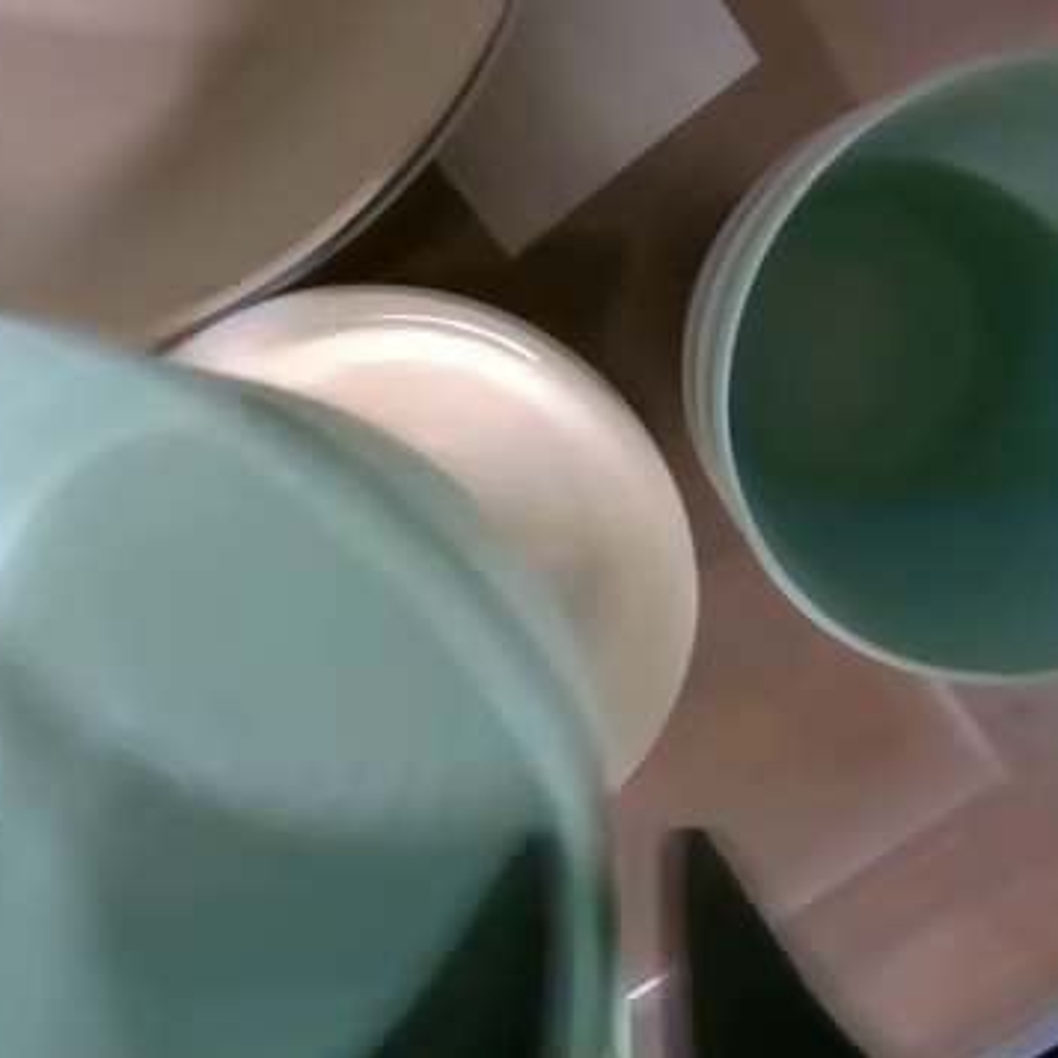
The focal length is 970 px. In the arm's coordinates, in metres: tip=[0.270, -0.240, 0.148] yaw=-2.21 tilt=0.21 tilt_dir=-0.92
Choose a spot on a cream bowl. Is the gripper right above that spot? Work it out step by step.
Cream bowl: at (536, 447)
Going straight down, the gripper lands at: (588, 557)
Error right in the image ≈ -0.011 m
Error up in the image ≈ 0.024 m
Image right, in the arm's axes = (cos(yaw), sin(yaw)) = (cos(-2.21), sin(-2.21)) = (-0.597, -0.803)
Image up, in the arm's axes = (-sin(yaw), cos(yaw)) = (0.803, -0.597)
Move = error right × image right + error up × image up = -0.011 × (-0.597, -0.803) + 0.024 × (0.803, -0.597) = (0.026, -0.005) m
Goal = tip + move = (0.270, -0.240) + (0.026, -0.005) = (0.296, -0.245) m
Length of the move = √(0.026² + (-0.005)²) = 0.026 m
Lined up (within 0.02 m)? 0.026 ≥ 0.02, so no
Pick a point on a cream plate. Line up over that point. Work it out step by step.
Cream plate: at (120, 150)
Going straight down, the gripper lands at: (588, 557)
Error right in the image ≈ -0.092 m
Error up in the image ≈ 0.081 m
Image right, in the arm's axes = (cos(yaw), sin(yaw)) = (cos(-2.21), sin(-2.21)) = (-0.597, -0.803)
Image up, in the arm's axes = (-sin(yaw), cos(yaw)) = (0.803, -0.597)
Move = error right × image right + error up × image up = -0.092 × (-0.597, -0.803) + 0.081 × (0.803, -0.597) = (0.120, 0.026) m
Goal = tip + move = (0.270, -0.240) + (0.120, 0.026) = (0.390, -0.214) m
Length of the move = √(0.120² + 0.026²) = 0.123 m
Already lined up (within 0.02 m)? 0.123 ≥ 0.02, so no
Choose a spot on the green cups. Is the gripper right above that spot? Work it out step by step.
Green cups: at (1008, 328)
Going straight down, the gripper lands at: (588, 557)
Error right in the image ≈ 0.078 m
Error up in the image ≈ 0.051 m
Image right, in the arm's axes = (cos(yaw), sin(yaw)) = (cos(-2.21), sin(-2.21)) = (-0.597, -0.803)
Image up, in the arm's axes = (-sin(yaw), cos(yaw)) = (0.803, -0.597)
Move = error right × image right + error up × image up = 0.078 × (-0.597, -0.803) + 0.051 × (0.803, -0.597) = (-0.006, -0.093) m
Goal = tip + move = (0.270, -0.240) + (-0.006, -0.093) = (0.264, -0.333) m
Length of the move = √((-0.006)² + (-0.093)²) = 0.093 m
Lined up (within 0.02 m)? 0.093 ≥ 0.02, so no
